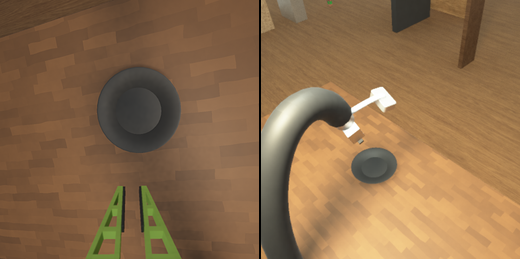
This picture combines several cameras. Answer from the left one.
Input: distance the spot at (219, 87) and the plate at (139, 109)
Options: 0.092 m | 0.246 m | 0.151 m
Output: 0.151 m
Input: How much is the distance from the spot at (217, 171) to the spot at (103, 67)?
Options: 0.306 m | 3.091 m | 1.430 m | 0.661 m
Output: 0.306 m
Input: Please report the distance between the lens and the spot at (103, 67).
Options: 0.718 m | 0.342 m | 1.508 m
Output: 0.342 m
